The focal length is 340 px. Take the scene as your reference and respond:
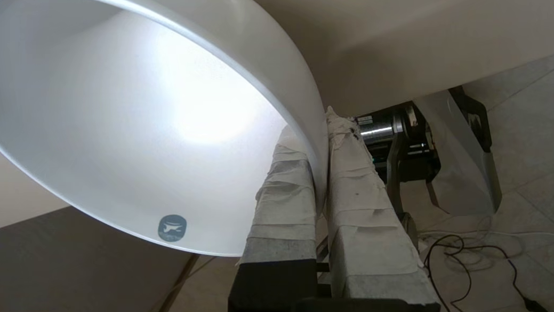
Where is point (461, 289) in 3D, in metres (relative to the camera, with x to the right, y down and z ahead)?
(0.938, 0.680, 1.740)

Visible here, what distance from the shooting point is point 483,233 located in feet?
4.750

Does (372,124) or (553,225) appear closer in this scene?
(372,124)

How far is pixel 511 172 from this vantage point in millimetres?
1217

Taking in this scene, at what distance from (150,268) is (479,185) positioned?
1.098 meters

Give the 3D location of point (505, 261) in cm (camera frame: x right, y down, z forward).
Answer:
(101.5, 46.9, 150.7)

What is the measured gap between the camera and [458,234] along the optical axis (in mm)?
1500

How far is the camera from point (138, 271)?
1.201m

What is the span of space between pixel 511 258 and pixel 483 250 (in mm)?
122

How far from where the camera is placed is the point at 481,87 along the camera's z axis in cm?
105.2

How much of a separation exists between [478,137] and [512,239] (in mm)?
786

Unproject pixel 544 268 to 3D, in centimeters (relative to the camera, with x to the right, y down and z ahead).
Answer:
(116.0, 48.6, 146.5)

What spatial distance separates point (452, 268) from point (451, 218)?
0.354 meters

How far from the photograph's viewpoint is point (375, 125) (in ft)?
3.416

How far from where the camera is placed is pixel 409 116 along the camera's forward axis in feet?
3.298

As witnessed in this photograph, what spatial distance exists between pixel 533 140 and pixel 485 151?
1.049 ft

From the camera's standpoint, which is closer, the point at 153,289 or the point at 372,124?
the point at 372,124

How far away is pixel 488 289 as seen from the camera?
1665mm

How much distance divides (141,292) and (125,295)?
5.6 centimetres

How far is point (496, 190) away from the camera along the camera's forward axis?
1.010 metres
